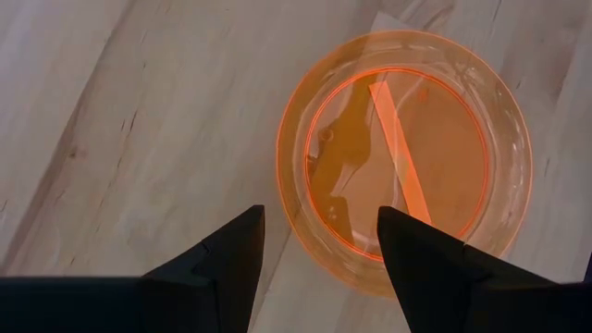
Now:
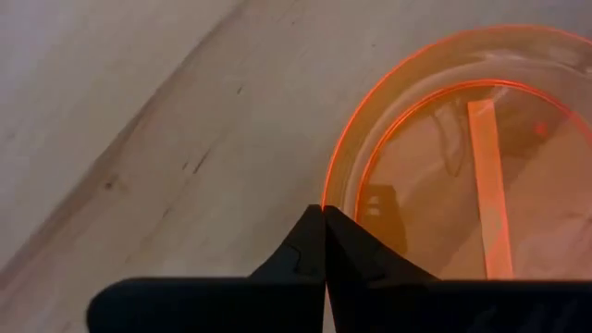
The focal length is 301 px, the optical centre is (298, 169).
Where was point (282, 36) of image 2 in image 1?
[161, 22]
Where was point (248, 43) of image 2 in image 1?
[140, 34]
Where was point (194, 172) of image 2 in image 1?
[130, 128]
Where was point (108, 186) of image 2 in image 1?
[72, 155]
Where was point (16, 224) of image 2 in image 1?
[16, 199]
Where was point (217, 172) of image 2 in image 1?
[145, 124]
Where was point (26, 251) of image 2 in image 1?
[28, 216]
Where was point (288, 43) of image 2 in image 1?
[166, 26]
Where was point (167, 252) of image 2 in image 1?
[127, 187]
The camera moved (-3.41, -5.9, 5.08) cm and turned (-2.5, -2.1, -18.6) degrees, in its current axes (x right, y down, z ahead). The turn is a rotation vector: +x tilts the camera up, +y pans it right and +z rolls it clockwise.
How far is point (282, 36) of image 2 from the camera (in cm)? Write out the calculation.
Match in image 1: (161, 22)
Lens distortion: small
Without the rotation = (161, 22) rotated by (2.5, 2.1, 18.6) degrees = (227, -27)
Shift in y = -27 - 36 = -63 px
Pixels from centre = -27 - 169 = -196 px
Depth = (focal length * move down - pixels from centre * move ahead) / shift = (301 * (-5.9) - (-196) * 5.08) / (-63) = (-1775.9 - (-995.68)) / (-63) = -780.22 / (-63) = 12.4 cm
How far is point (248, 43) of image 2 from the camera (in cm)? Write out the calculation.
Match in image 1: (140, 34)
Lens distortion: small
Without the rotation = (140, 34) rotated by (2.5, 2.1, 18.6) degrees = (203, -22)
Shift in y = -22 - 43 = -65 px
Pixels from centre = -22 - 169 = -191 px
Depth = (focal length * move down - pixels from centre * move ahead) / shift = (301 * (-5.9) - (-191) * 5.08) / (-65) = (-1775.9 - (-970.28)) / (-65) = -805.62 / (-65) = 12.4 cm
